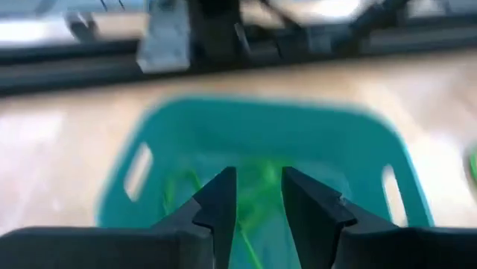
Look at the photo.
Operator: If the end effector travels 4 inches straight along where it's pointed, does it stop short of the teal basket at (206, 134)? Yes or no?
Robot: no
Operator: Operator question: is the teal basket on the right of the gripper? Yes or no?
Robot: no
